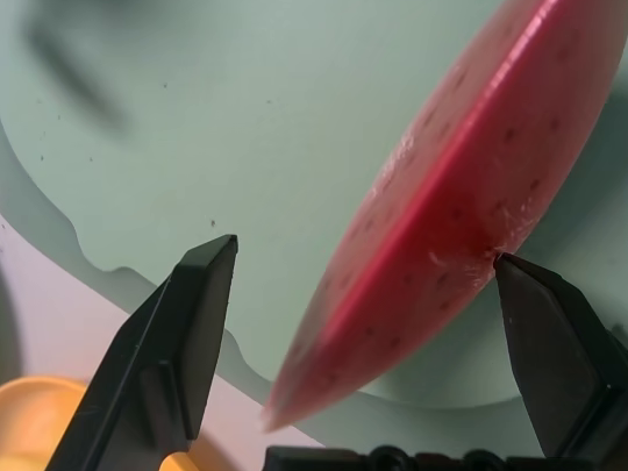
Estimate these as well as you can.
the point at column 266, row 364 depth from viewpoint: 19.6cm
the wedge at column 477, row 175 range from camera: 9.6cm
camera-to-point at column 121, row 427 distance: 7.1cm
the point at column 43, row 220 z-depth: 25.6cm
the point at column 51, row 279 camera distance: 25.7cm
